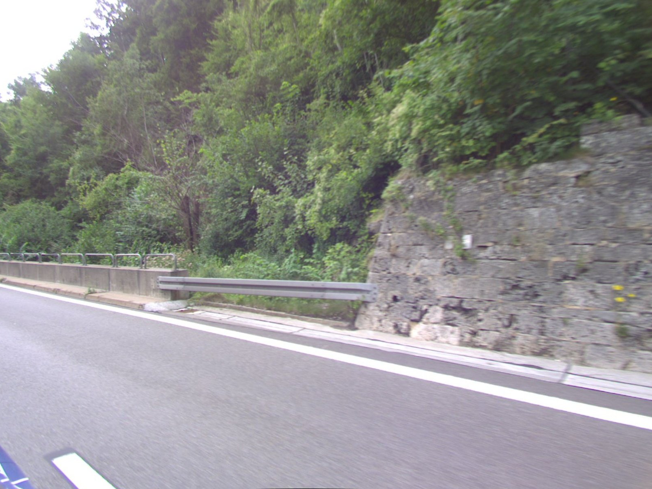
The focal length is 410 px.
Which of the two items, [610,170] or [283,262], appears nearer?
[610,170]

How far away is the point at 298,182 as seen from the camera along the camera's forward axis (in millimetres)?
12993

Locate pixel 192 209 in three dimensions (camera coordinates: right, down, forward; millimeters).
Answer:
(-6407, -1642, 19205)

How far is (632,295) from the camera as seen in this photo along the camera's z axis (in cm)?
481

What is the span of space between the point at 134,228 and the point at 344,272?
42.2 ft

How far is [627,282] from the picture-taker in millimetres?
4856

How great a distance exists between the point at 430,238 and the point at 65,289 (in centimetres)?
1298

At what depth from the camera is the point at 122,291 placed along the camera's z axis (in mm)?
11639

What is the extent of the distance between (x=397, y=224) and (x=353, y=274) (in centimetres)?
160

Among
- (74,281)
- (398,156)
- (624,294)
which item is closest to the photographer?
(624,294)

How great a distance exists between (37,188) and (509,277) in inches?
1978

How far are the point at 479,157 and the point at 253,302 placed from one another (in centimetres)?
538

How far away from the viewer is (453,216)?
6495mm

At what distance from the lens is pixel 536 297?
17.7 ft

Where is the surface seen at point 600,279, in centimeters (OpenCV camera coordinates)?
(333, 42, 508)

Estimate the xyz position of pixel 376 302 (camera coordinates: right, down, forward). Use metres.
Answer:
(0.83, 0.93, 6.76)

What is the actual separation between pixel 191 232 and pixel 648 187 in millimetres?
15717

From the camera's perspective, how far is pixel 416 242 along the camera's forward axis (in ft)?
22.1

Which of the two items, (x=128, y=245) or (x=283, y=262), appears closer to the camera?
(x=283, y=262)

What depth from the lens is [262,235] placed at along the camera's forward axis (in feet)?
47.1

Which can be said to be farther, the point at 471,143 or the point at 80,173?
the point at 80,173

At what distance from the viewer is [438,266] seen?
6358mm

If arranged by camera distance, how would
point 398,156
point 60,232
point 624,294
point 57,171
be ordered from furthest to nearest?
point 57,171 > point 60,232 > point 398,156 > point 624,294
